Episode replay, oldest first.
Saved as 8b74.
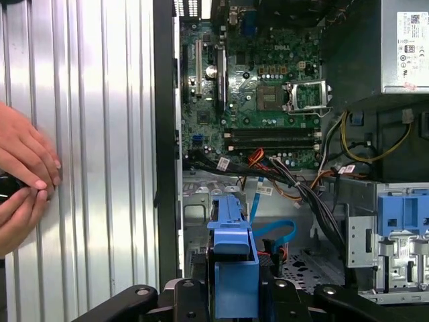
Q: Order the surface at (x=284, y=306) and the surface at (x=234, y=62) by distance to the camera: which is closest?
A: the surface at (x=284, y=306)
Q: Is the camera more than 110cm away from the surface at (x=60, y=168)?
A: no
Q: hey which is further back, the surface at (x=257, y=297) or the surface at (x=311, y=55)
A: the surface at (x=311, y=55)
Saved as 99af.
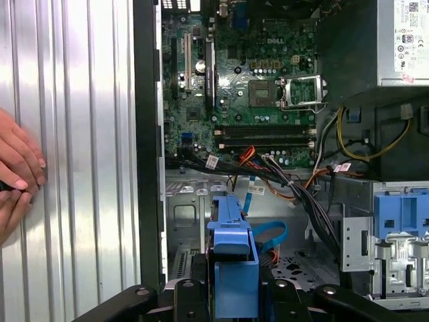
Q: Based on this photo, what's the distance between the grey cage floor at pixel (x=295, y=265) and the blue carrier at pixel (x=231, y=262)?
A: about 32.5cm
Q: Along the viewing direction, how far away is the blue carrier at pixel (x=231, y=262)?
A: about 12.5cm
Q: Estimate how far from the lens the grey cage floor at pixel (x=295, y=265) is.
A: about 40.8cm
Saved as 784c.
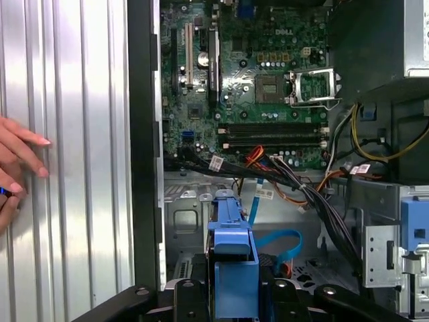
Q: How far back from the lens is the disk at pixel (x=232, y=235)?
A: about 13.1cm
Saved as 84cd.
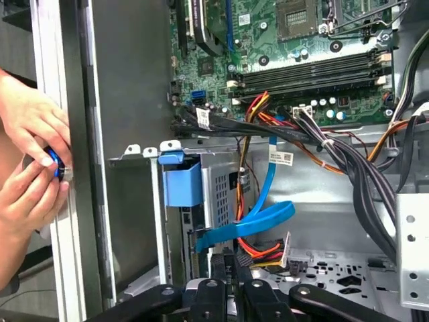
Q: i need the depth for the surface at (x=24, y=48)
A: about 178.6cm
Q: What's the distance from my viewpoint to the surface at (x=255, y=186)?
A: about 30.3cm
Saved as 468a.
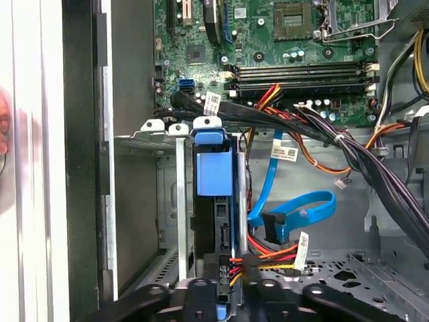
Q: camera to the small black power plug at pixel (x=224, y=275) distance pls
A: about 15.2cm
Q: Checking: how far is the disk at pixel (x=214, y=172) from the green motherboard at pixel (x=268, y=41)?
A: about 20.5cm
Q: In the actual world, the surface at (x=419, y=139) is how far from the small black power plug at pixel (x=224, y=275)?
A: about 19.3cm
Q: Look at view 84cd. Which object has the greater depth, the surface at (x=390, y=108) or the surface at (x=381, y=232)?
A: the surface at (x=390, y=108)
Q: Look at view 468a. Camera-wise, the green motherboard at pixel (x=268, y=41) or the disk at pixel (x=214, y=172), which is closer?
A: the disk
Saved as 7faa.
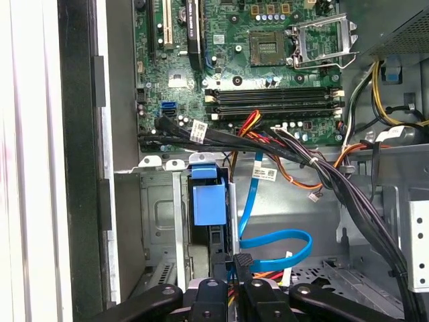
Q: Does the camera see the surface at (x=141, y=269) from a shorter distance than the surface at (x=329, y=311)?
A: no
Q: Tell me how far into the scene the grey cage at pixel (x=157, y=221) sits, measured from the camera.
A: about 32.7cm
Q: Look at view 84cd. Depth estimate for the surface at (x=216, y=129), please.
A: about 25.4cm
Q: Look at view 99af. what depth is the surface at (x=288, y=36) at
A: about 42.1cm
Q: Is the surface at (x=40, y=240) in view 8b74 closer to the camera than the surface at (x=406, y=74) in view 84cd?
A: no
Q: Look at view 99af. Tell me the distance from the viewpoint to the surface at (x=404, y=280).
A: about 29.6cm
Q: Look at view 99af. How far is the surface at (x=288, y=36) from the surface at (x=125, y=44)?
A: about 26.4cm
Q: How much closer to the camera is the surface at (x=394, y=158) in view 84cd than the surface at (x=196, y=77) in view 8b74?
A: 19.1cm
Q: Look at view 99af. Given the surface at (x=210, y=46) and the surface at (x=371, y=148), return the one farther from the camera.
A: the surface at (x=371, y=148)
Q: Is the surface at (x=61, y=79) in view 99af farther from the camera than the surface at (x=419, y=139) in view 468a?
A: yes
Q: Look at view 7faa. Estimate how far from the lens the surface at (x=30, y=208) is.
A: about 33.0cm
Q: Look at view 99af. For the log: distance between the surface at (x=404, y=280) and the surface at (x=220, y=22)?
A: about 42.3cm
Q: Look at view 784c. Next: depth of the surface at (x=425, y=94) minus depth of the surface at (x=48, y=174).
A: about -6.2cm
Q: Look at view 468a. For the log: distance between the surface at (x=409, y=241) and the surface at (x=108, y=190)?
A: about 26.3cm
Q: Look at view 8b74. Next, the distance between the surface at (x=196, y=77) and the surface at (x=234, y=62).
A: about 7.0cm
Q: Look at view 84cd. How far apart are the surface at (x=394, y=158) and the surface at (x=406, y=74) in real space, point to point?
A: about 8.5cm
